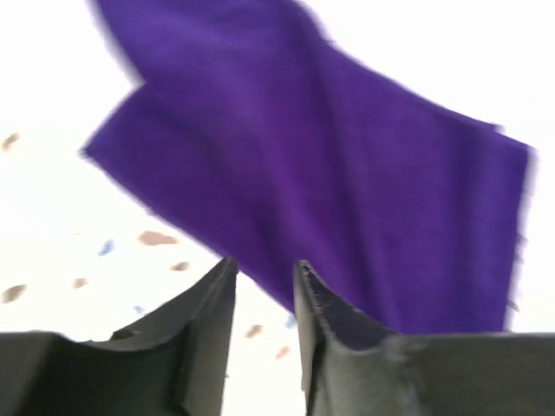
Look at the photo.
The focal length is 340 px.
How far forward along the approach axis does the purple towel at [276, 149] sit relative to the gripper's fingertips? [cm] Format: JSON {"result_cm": 12.8}
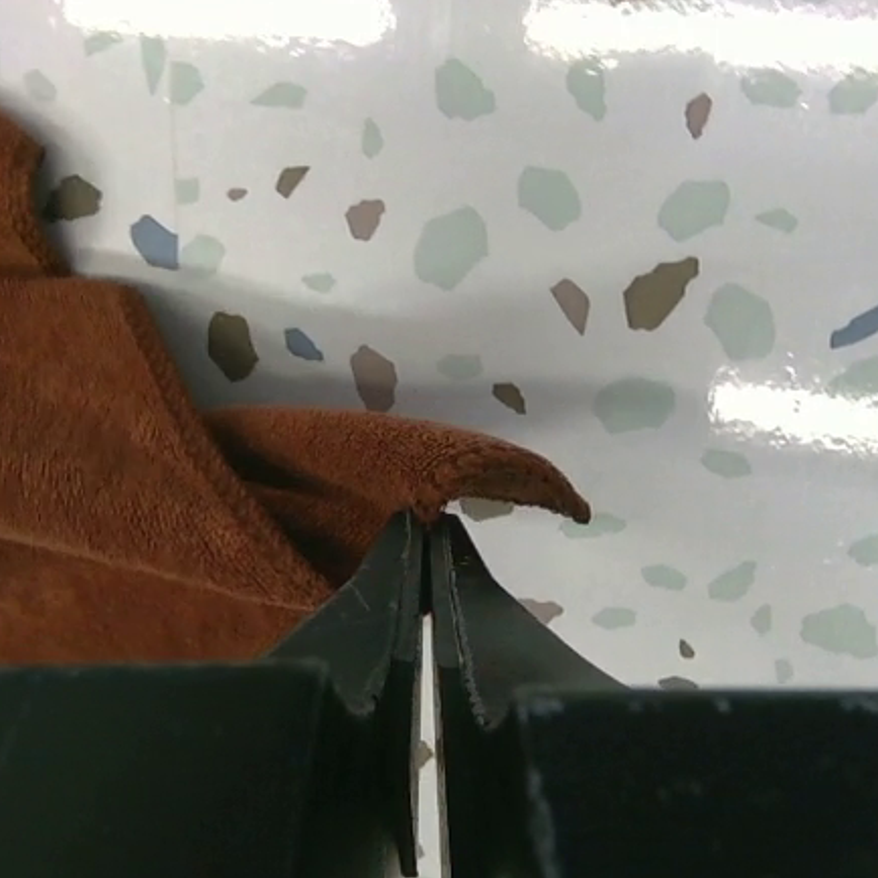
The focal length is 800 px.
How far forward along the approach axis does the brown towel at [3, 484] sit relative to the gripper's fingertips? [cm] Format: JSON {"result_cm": 3.7}
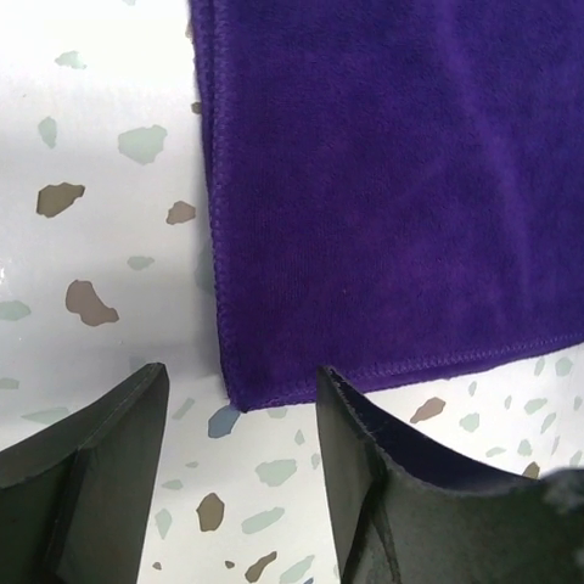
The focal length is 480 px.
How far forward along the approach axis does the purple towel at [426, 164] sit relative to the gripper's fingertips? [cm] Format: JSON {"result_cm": 8.0}
